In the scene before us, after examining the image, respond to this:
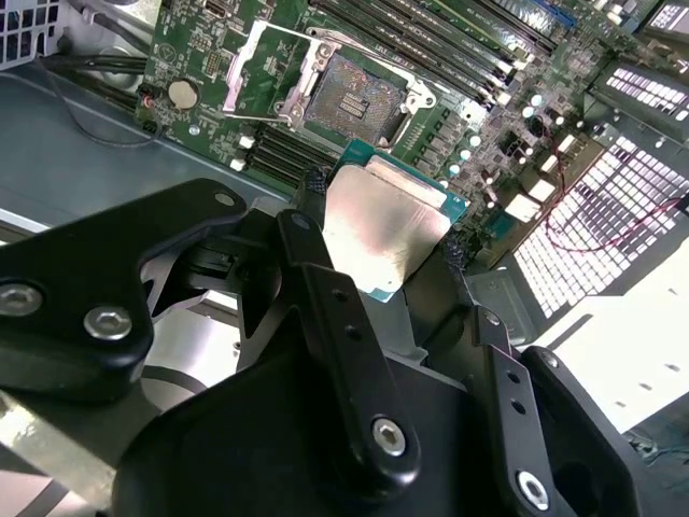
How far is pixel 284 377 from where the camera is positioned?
0.073 m

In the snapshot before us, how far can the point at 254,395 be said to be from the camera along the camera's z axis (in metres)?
0.067

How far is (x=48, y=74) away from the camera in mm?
291

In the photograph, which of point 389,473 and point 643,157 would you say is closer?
point 389,473

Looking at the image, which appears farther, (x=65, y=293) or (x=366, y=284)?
(x=366, y=284)

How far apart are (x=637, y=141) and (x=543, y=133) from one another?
6.2 centimetres

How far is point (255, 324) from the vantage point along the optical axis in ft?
0.352

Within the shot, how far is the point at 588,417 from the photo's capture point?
0.093m

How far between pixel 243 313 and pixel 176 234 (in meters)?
0.032

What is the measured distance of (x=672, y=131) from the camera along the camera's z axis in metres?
0.236

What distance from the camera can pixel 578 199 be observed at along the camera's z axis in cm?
29.8

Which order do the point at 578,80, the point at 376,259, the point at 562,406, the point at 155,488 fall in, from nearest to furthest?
1. the point at 155,488
2. the point at 562,406
3. the point at 376,259
4. the point at 578,80

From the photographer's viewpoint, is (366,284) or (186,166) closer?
(366,284)

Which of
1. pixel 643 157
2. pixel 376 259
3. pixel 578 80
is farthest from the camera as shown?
pixel 578 80

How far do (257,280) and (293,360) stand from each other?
0.123 feet

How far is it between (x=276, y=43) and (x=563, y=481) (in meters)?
0.293

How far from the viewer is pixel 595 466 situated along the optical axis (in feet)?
0.284

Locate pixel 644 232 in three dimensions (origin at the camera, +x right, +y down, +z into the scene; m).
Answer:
(0.170, -0.014, 0.238)

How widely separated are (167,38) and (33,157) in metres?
0.118

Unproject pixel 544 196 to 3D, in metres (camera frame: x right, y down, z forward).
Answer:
(0.152, -0.045, 0.320)

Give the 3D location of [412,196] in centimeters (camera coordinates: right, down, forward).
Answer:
(2.3, -2.0, 14.0)

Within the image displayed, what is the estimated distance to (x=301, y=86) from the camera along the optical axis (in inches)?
11.78

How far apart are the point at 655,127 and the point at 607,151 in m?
0.041
